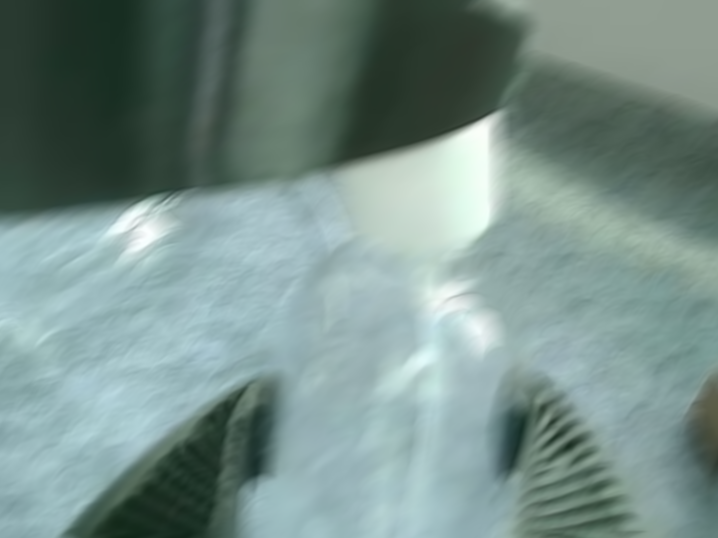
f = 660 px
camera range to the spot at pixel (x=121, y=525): 3.3in
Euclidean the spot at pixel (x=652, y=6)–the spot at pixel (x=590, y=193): 5.6in
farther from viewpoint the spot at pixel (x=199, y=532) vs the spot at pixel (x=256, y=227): the spot at pixel (x=256, y=227)
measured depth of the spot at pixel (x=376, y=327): 3.9in
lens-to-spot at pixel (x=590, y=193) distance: 13.5in
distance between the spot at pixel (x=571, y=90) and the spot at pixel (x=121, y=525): 16.0in
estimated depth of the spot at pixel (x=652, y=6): 15.6in
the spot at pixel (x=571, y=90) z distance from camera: 16.7in
